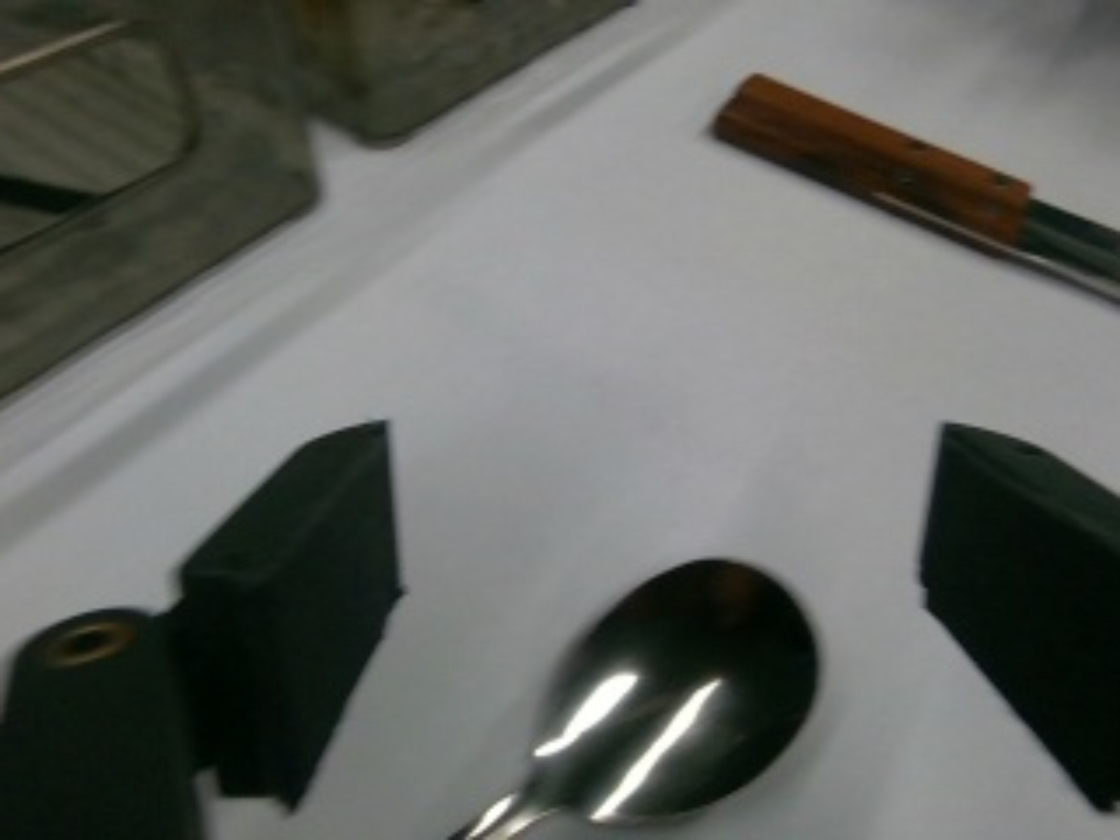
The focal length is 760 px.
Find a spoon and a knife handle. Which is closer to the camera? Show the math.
Spoon: at (684, 684), depth ≈ 12.8 cm
Knife handle: at (789, 127), depth ≈ 24.0 cm
Comparison: 12.8 < 24.0
Closer to the camera: spoon
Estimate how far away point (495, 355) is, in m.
0.186
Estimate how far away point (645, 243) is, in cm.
21.5
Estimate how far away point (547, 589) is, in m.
0.150
